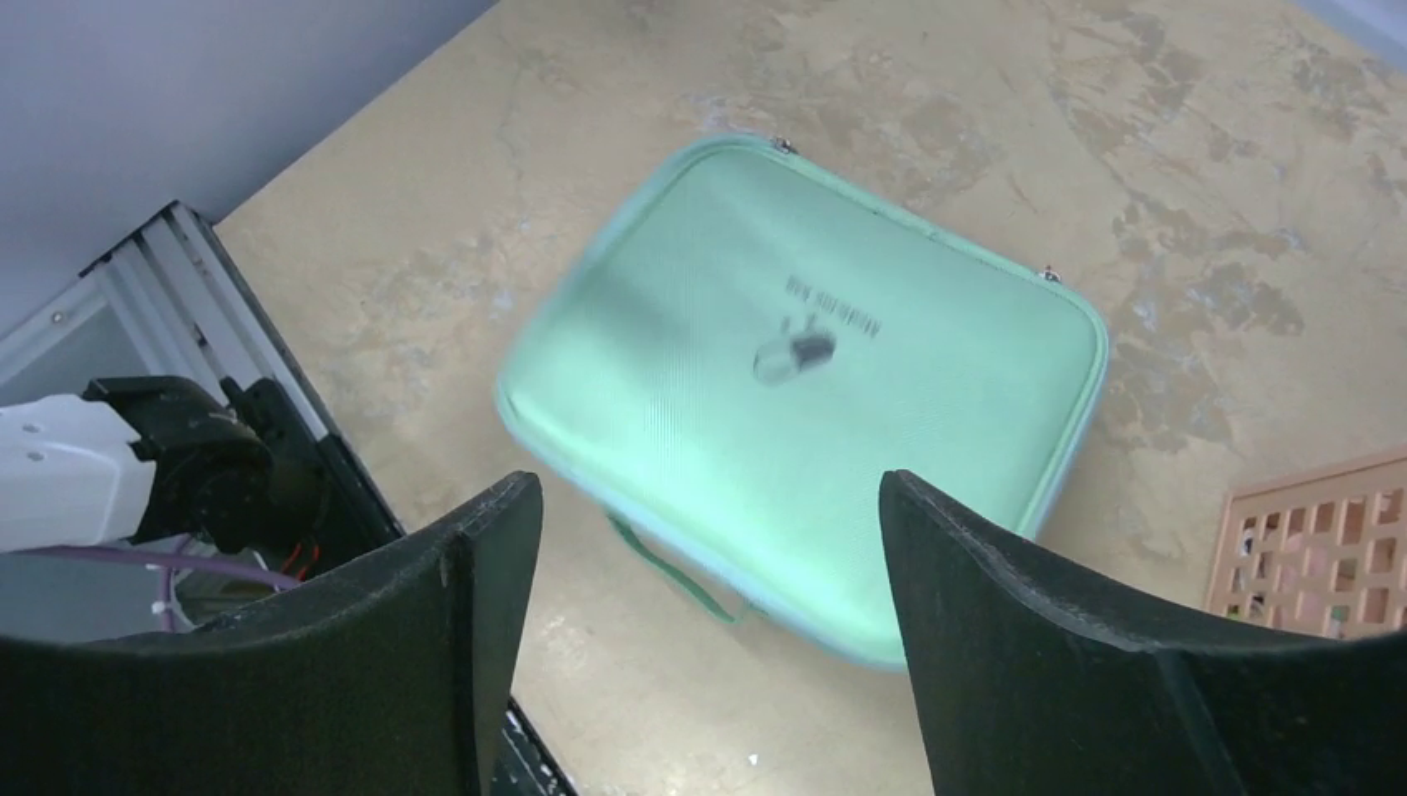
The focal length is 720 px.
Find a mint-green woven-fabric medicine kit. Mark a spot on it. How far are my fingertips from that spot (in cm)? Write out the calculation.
Where the fingertips would meet: pixel (709, 484), depth ~ 15.0 cm
Mint-green woven-fabric medicine kit: pixel (778, 347), depth ~ 37.6 cm
Ahead = object depth - fingertip depth = 37.6 - 15.0 = 22.6 cm
Right of the fingertips ~ 3.4 cm
Down from the fingertips ~ -4.8 cm
Straight-line distance = sqrt(ahead**2 + right**2 + down**2) = sqrt(22.6**2 + 3.4**2 + (-4.8)**2) = 23.4 cm
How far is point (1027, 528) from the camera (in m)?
0.341
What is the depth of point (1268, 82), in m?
0.478
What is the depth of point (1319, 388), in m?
0.424
